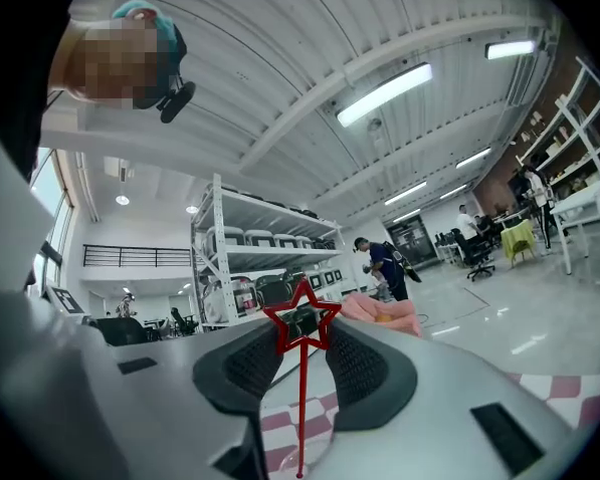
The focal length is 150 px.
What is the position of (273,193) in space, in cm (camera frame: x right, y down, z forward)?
(-46.4, -82.6, 260.0)

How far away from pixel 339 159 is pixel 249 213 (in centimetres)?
197.8

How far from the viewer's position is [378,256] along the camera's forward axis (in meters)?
2.094

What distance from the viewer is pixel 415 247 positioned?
427.8cm

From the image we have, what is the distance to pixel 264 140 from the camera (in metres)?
1.611

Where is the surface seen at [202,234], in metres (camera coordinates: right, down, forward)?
(-0.983, -0.059, 1.386)

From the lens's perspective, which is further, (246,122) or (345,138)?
(345,138)

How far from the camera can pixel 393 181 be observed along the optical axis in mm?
3429

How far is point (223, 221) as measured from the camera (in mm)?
1328

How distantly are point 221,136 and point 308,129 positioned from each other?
1.094 metres

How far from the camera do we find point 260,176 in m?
2.313

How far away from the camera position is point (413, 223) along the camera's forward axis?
14.383ft

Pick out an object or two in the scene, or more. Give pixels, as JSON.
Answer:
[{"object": "star stick", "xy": [303, 411]}]

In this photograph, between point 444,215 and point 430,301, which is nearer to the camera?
point 430,301

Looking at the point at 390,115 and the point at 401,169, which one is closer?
the point at 390,115

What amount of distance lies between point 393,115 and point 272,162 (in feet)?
6.455

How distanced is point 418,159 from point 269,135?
326.4 cm

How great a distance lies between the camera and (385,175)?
3.123 metres
